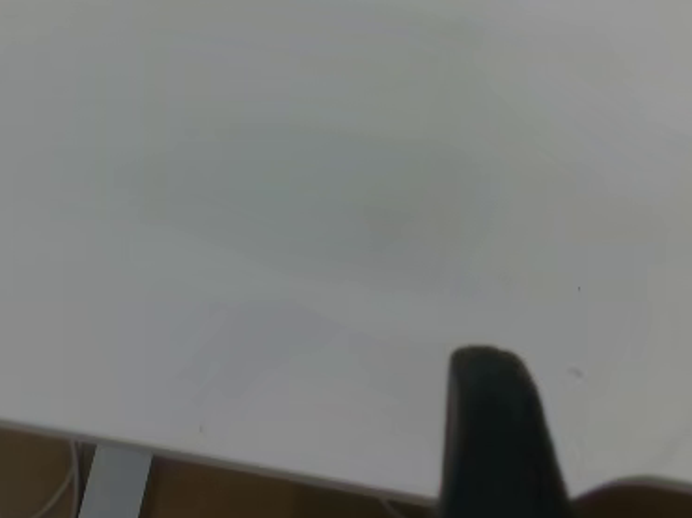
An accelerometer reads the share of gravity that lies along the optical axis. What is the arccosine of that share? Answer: about 22°
